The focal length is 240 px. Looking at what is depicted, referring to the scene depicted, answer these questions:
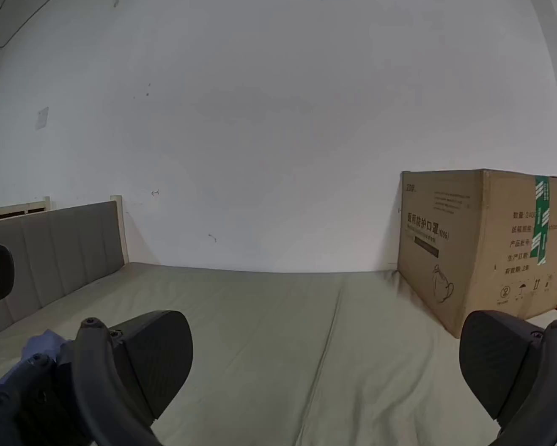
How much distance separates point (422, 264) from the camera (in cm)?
81.3

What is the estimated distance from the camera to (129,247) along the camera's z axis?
4.232ft

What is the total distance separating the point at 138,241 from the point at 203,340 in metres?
0.891

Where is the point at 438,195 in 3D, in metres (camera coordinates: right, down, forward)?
(0.543, -0.087, 0.692)

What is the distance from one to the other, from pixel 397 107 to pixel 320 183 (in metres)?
0.539

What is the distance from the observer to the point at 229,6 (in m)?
0.968

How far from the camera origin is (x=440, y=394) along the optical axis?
1.168ft

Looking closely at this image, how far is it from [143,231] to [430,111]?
1668 millimetres

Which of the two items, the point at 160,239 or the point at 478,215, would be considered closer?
the point at 478,215

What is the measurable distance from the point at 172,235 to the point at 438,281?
1.243m

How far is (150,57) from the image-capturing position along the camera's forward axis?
1.076 m

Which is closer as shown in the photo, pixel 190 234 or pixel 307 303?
pixel 307 303

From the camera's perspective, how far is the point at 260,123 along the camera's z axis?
1073 millimetres

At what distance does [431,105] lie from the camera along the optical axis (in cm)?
92.7

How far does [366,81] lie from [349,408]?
1245 millimetres

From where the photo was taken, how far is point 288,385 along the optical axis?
18.72 inches

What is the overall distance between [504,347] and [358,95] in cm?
117.9

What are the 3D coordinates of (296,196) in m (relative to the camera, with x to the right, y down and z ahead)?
(0.084, -0.123, 1.115)

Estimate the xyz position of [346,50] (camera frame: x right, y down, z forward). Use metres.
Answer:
(0.304, -0.849, 0.945)

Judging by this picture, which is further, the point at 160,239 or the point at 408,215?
the point at 160,239

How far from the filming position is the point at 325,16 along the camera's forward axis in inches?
36.17
